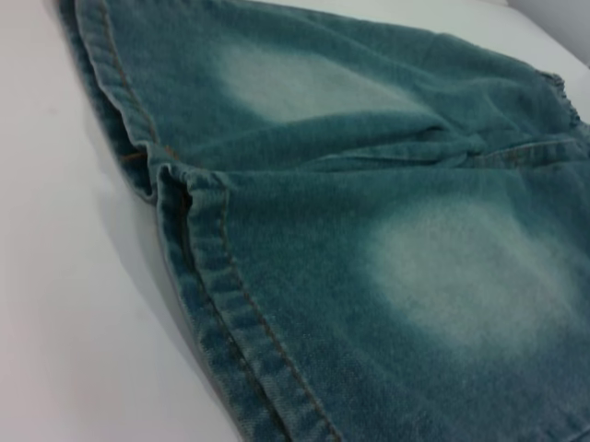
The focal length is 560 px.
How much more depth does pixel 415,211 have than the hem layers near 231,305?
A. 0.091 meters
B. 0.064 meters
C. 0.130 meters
A
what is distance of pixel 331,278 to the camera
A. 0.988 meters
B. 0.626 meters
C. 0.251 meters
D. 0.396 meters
C
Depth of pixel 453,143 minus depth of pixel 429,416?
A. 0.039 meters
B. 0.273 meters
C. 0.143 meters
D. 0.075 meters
C
